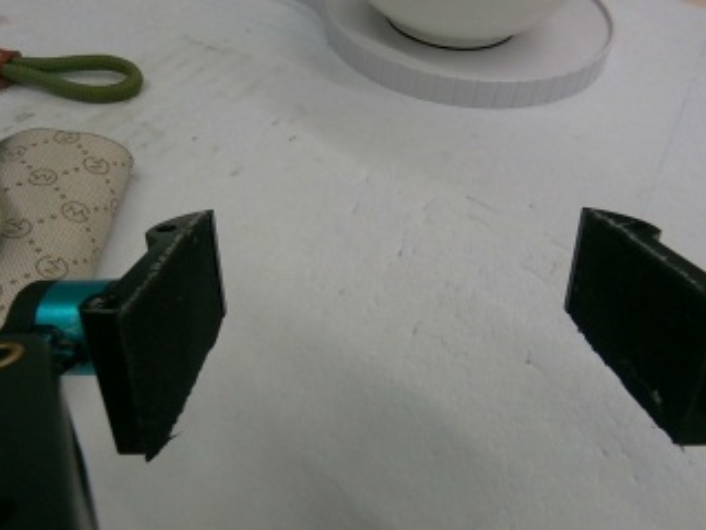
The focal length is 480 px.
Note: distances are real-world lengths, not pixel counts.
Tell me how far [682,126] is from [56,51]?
332mm

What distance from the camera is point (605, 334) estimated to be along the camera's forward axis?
0.304 feet

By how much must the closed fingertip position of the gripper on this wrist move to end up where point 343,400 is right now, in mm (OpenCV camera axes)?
(-13, 34, 30)

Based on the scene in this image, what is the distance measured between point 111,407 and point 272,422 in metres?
0.072

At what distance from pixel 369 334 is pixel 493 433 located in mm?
48

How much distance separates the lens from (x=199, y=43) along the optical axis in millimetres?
271

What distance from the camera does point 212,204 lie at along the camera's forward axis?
7.54 inches

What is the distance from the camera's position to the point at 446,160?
8.41 inches

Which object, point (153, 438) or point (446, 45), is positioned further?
point (446, 45)

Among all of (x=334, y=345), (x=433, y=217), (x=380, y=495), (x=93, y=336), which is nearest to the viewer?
(x=93, y=336)

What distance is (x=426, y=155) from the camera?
0.214m

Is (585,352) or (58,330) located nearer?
(58,330)

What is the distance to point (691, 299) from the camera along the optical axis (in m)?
0.071

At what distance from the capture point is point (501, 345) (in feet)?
0.512

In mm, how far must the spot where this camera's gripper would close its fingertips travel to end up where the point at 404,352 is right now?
47

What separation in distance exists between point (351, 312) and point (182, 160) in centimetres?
10.6

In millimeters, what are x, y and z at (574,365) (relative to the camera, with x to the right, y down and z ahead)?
(71, 32, 152)

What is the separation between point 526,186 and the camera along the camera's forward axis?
204 millimetres

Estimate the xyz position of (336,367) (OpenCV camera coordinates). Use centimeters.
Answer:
(-0.5, 3.2, 14.9)

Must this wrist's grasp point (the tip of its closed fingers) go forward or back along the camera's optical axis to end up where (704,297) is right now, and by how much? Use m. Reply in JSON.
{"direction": "back", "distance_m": 0.043}

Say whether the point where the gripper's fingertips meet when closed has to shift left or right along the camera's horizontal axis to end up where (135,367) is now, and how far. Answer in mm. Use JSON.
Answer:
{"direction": "left", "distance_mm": 42}

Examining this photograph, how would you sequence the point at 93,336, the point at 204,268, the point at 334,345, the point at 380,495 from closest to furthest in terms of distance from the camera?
the point at 93,336 → the point at 204,268 → the point at 380,495 → the point at 334,345

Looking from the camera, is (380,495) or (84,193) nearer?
(380,495)

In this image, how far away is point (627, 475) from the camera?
13.2 cm

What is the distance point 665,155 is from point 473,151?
3.63 inches

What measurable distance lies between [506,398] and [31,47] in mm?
301

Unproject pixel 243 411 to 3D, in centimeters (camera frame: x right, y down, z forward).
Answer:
(-3.2, 4.3, 14.0)
